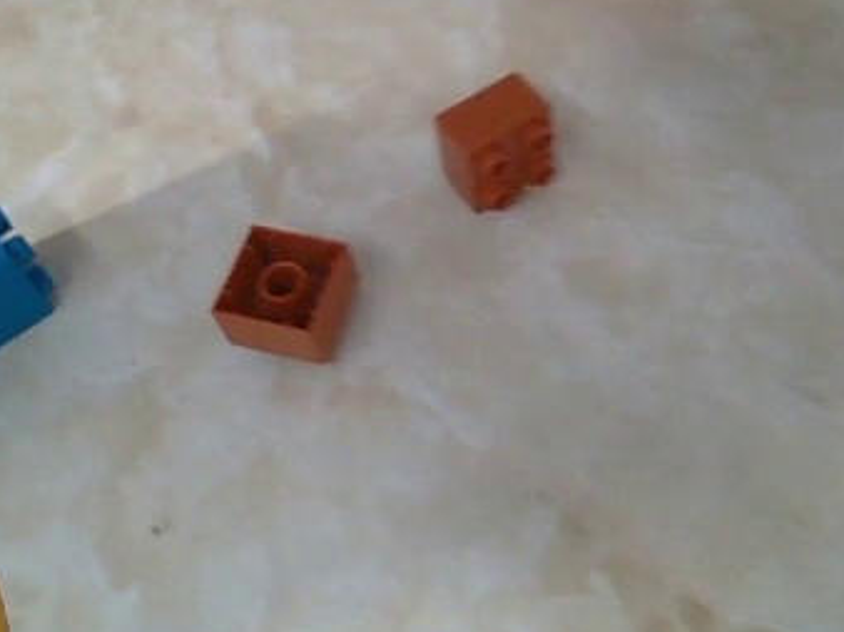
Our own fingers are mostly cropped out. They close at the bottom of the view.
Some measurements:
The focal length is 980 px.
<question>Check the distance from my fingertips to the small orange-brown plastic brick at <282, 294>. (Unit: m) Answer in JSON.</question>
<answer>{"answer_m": 0.207}</answer>
